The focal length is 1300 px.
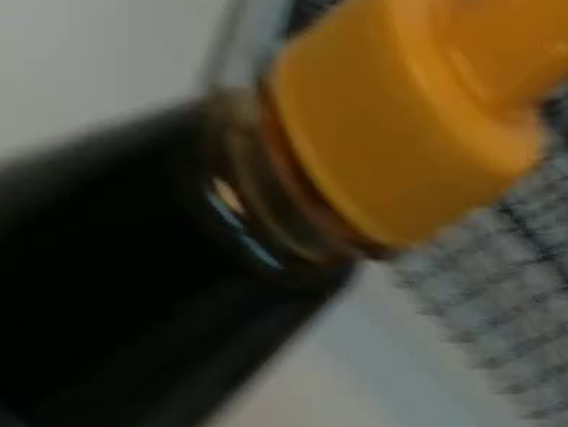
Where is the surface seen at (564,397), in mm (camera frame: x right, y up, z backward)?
(111, -73, -519)

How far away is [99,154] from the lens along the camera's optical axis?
0.162 metres

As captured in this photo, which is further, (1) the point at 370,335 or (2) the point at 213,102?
(1) the point at 370,335

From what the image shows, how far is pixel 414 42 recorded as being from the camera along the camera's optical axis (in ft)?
0.473

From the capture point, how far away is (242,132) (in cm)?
15.2

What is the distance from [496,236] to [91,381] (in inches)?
15.25

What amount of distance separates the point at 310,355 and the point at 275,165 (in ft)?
0.831

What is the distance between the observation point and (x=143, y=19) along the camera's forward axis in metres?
0.406

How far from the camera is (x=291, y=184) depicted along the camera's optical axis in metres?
0.149

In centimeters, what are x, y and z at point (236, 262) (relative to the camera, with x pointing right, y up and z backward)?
(-0.6, -0.6, -15.4)

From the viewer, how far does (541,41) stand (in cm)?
14.3

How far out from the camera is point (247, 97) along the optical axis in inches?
6.05

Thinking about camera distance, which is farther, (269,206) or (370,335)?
(370,335)

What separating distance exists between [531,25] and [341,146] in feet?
0.079

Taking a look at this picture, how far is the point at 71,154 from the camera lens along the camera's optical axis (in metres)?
0.166

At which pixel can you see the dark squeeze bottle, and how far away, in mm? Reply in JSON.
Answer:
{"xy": [23, 339], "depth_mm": 159}

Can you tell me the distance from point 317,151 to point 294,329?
27 mm
